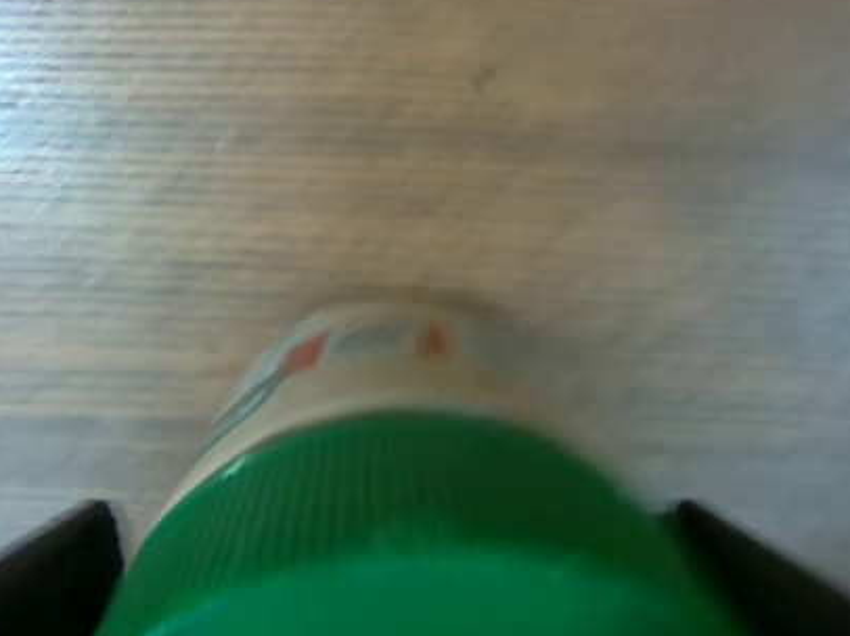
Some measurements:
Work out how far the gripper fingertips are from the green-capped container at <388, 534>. About 45 mm.
